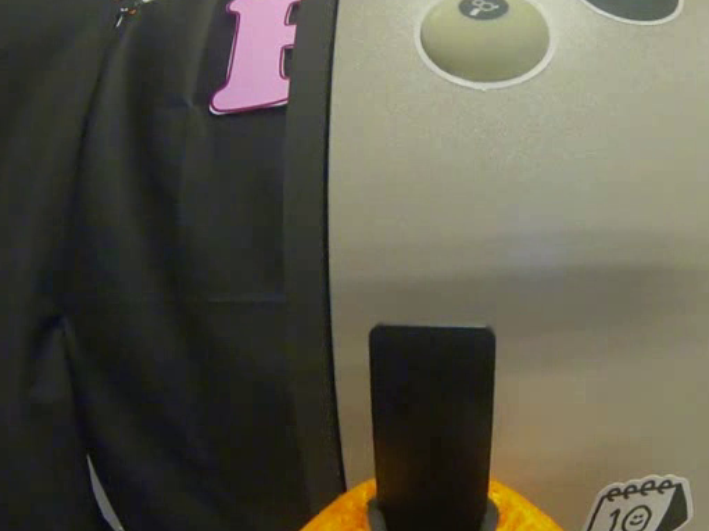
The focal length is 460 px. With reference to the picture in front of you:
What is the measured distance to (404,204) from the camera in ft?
0.455

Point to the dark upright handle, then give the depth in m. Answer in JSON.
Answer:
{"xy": [430, 434], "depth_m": 0.102}

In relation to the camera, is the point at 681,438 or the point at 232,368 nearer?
the point at 681,438

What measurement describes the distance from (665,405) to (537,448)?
0.048m

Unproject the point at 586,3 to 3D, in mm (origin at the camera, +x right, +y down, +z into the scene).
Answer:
(81, -116, 123)

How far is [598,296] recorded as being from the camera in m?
0.123

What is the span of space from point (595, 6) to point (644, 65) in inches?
1.34

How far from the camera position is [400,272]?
0.454ft

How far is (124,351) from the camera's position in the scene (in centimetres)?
42.1

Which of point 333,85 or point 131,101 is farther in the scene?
point 131,101

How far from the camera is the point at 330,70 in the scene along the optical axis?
147 mm

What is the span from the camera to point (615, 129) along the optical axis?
12.2 cm

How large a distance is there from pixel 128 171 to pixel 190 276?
150mm

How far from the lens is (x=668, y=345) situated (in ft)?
0.382

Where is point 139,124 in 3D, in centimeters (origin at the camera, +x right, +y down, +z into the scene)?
(-24.2, -17.6, 42.6)

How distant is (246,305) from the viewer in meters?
0.432

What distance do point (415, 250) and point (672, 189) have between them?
0.294 feet
